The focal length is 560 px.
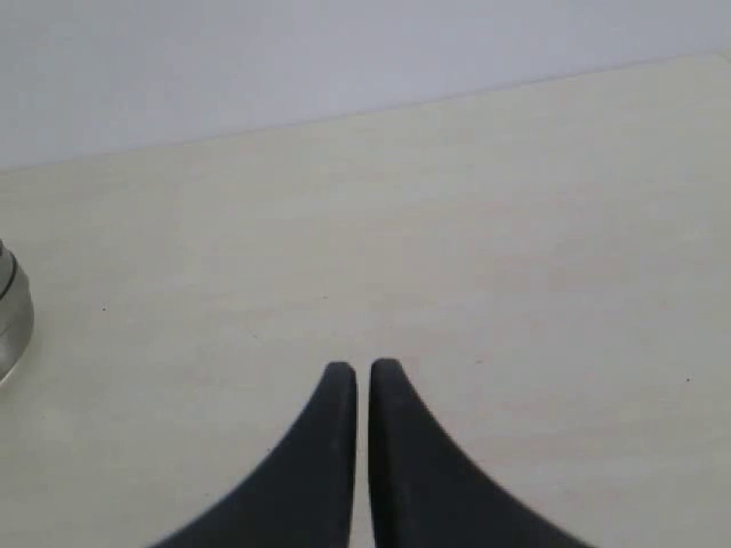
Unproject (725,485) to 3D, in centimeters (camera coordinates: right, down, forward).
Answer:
(16.3, 10.6, 25.5)

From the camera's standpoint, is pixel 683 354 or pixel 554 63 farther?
pixel 554 63

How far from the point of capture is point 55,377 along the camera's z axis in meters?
0.387

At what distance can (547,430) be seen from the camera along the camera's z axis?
29.3cm

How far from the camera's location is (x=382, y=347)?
0.359 meters

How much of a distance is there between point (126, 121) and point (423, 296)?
46.7cm

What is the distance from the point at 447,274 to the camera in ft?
1.325

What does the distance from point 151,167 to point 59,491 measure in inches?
15.93

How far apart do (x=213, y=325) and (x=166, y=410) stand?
0.073 m

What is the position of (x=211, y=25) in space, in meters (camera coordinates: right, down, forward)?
(-0.163, -0.243, 0.610)

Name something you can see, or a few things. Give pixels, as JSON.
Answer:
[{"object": "steel bowl", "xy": [10, 306]}]

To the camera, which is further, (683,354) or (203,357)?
(203,357)

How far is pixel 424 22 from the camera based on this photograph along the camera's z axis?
612mm

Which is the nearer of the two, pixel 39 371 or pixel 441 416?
pixel 441 416

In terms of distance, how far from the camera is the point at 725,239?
38.5cm

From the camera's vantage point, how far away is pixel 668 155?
0.478 metres

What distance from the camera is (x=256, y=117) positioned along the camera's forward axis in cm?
67.2

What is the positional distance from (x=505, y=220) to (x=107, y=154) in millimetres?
497
